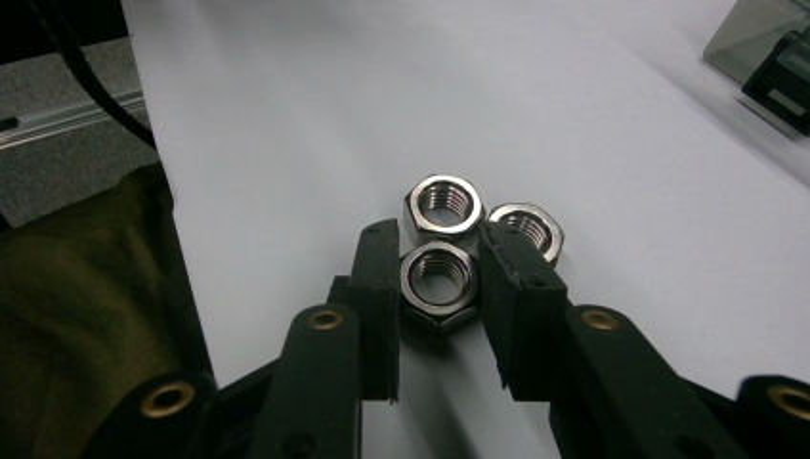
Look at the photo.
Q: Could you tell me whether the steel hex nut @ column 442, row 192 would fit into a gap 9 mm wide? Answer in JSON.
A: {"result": false}
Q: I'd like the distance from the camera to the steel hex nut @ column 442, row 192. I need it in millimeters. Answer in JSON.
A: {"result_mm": 109}
